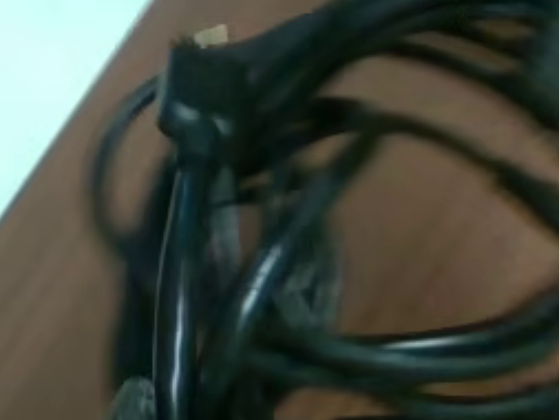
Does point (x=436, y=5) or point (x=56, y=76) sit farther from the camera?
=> Point (x=56, y=76).
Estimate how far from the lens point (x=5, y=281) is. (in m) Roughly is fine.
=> Approximately 0.64 meters.
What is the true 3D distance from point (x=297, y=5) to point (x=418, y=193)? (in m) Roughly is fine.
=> Approximately 0.22 meters.
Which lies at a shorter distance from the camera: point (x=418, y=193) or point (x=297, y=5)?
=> Point (x=418, y=193).
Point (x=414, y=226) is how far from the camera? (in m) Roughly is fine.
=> Approximately 0.49 meters.
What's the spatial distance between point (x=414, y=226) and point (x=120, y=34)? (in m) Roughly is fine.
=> Approximately 0.38 meters.
